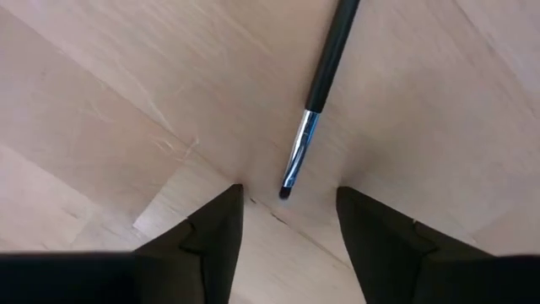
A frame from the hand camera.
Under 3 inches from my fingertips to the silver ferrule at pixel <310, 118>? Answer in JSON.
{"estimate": true}
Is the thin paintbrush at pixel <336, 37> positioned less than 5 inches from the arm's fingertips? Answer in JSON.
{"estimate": true}
